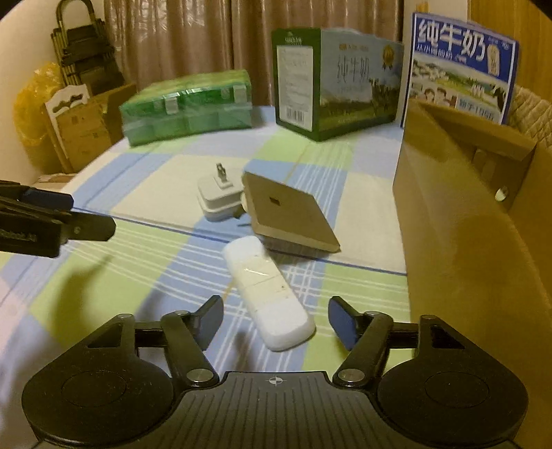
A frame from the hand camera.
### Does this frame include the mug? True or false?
False.

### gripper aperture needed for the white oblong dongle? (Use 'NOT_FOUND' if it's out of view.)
Roughly 38 mm.

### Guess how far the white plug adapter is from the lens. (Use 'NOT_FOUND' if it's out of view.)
Roughly 270 mm.

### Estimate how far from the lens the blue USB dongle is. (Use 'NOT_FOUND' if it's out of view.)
NOT_FOUND

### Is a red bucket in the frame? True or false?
False.

